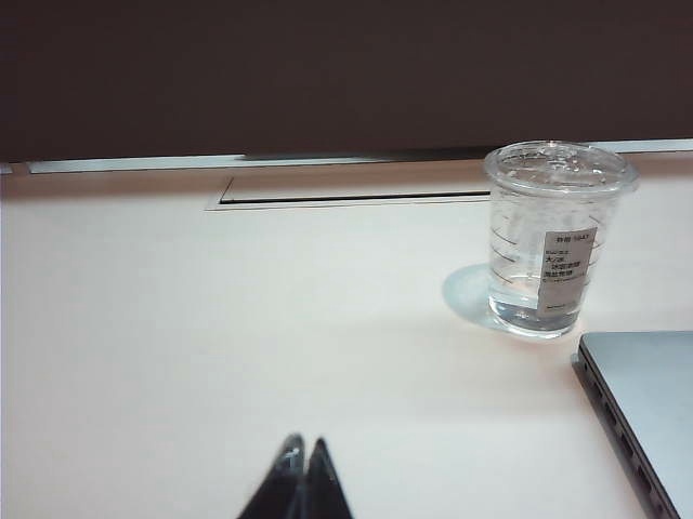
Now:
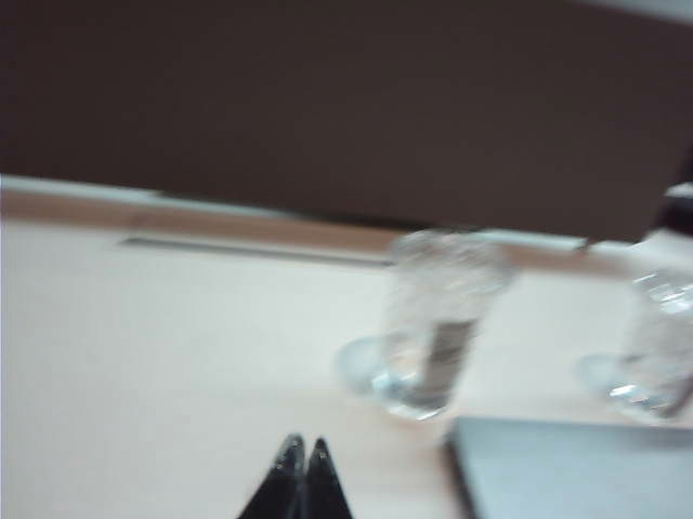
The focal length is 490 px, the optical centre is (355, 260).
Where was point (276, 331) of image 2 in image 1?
[379, 270]
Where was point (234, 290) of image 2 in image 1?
[332, 237]
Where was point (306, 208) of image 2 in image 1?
[391, 144]
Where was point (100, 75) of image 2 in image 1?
[173, 48]
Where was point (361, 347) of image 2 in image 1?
[468, 276]
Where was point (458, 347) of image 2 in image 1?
[578, 261]
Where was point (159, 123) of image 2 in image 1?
[236, 85]
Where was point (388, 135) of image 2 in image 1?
[468, 48]
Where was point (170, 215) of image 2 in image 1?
[262, 175]
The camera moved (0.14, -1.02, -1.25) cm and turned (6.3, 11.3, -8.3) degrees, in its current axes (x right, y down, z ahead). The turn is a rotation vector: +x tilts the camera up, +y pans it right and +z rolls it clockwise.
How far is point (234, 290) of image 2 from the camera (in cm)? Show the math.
In image 1: (332, 237)
Lens distortion: small
Without the rotation = (332, 237) rotated by (-6.3, -11.3, 8.3) degrees = (233, 281)
Shift in y = 281 - 290 = -9 px, too small to triangulate
Depth by eye ≈ 52.3 cm
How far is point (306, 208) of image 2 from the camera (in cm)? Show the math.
In image 1: (391, 144)
Lens distortion: small
Without the rotation = (391, 144) rotated by (-6.3, -11.3, 8.3) degrees = (307, 199)
Shift in y = 199 - 208 = -9 px, too small to triangulate
Depth by eye ≈ 72.9 cm
